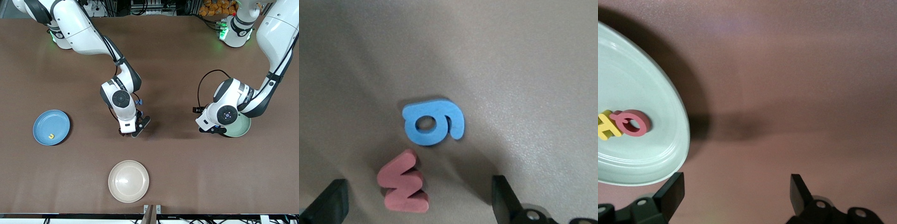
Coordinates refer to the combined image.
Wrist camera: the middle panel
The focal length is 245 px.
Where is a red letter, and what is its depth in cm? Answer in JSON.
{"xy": [403, 190], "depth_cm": 13.7}
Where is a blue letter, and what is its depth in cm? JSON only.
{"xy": [433, 121], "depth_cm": 14.1}
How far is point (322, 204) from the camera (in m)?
0.117
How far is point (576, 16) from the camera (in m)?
0.138
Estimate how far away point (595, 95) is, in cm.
14.2
